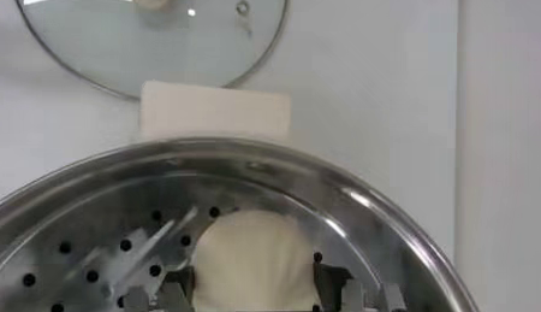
Q1. For the point at column 459, row 235 and the point at column 218, row 117, whose distance to the camera is larger?
A1. the point at column 459, row 235

Q2. depth of the point at column 473, row 154 relative to the point at column 34, row 53, how much more
In meters, please.
A2. 0.126 metres

Q3. What's the camera depth reading for the point at column 10, row 245, in meters?
A3. 0.197 metres

Q4. Camera distance of the point at column 105, row 146, in meters?
A4. 0.369 metres

Q5. How far is the point at column 207, row 23 from me, looking through this camera, in meters?
A5. 0.423 metres

